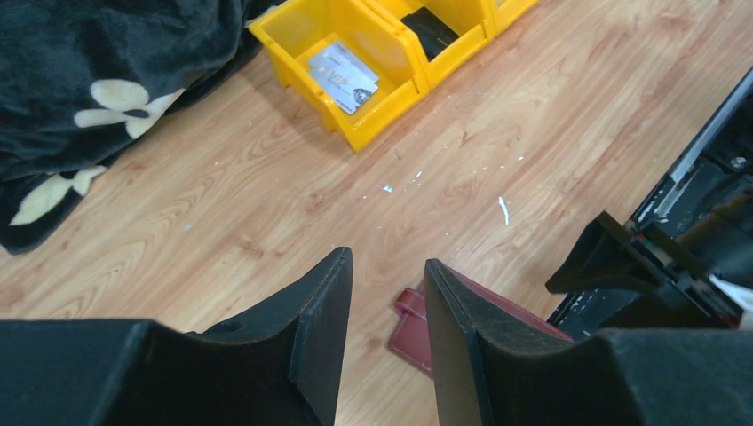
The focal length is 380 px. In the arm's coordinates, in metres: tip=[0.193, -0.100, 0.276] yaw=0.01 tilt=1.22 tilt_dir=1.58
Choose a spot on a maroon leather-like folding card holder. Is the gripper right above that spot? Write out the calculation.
Maroon leather-like folding card holder: pixel (408, 341)
Spot straight below the gripper: (387, 321)
Gap right in the image: about 0.022 m
Gap up in the image: about -0.019 m
Image right, in the arm's axes = (cos(yaw), sin(yaw)) = (cos(0.01), sin(0.01)) = (1.000, 0.010)
Image up, in the arm's axes = (-sin(yaw), cos(yaw)) = (-0.010, 1.000)
Move = gap right * image right + gap up * image up = 0.022 * (1.000, 0.010) + (-0.019) * (-0.010, 1.000) = (0.022, -0.019) m
Target = tip + move = (0.193, -0.100) + (0.022, -0.019) = (0.215, -0.119) m
Distance to move = sqrt(0.022^2 + (-0.019)^2) = 0.029 m
Lined up (within 0.02 m)? 0.029 >= 0.02, so no
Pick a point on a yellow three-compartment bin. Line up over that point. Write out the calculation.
Yellow three-compartment bin: pixel (297, 30)
Spot straight below the gripper: (387, 321)
Gap right in the image: about -0.115 m
Gap up in the image: about 0.339 m
Image right, in the arm's axes = (cos(yaw), sin(yaw)) = (cos(0.01), sin(0.01)) = (1.000, 0.010)
Image up, in the arm's axes = (-sin(yaw), cos(yaw)) = (-0.010, 1.000)
Move = gap right * image right + gap up * image up = -0.115 * (1.000, 0.010) + 0.339 * (-0.010, 1.000) = (-0.118, 0.338) m
Target = tip + move = (0.193, -0.100) + (-0.118, 0.338) = (0.075, 0.238) m
Distance to move = sqrt((-0.118)^2 + 0.338^2) = 0.358 m
Lined up before moving (within 0.02 m)? 0.358 >= 0.02, so no
